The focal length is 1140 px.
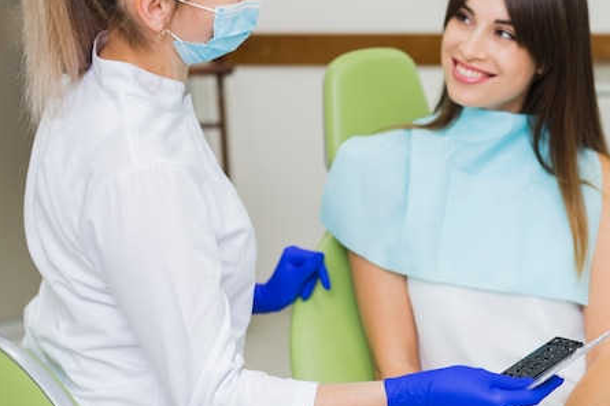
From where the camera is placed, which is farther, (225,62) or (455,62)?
(225,62)

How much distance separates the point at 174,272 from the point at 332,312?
25.1 inches

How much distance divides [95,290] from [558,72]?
0.88 meters

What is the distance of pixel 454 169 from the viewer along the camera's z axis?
1920mm

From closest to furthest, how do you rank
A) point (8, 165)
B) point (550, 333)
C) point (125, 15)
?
point (125, 15)
point (550, 333)
point (8, 165)

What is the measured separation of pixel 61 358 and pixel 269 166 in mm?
2155

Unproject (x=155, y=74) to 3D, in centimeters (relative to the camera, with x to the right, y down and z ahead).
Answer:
(-18, -16, 140)

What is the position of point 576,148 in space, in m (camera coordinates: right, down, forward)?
(0.45, -0.09, 1.87)

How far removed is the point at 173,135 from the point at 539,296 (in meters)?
0.72

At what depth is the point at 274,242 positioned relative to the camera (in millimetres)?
3653

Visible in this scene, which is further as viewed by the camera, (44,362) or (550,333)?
(550,333)

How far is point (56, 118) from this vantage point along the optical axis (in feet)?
4.70

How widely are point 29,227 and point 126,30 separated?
0.28 meters

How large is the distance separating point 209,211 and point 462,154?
2.21 ft

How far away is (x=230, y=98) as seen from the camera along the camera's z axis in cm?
355

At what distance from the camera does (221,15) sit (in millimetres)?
1397

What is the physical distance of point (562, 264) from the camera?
71.4 inches

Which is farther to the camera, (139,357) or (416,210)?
(416,210)

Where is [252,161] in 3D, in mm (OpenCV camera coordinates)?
(-164, -132, 3595)

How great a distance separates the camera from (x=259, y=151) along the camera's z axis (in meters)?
3.58

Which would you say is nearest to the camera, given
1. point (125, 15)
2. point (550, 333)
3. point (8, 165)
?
point (125, 15)

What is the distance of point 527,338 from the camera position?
70.8 inches

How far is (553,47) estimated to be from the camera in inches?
71.8
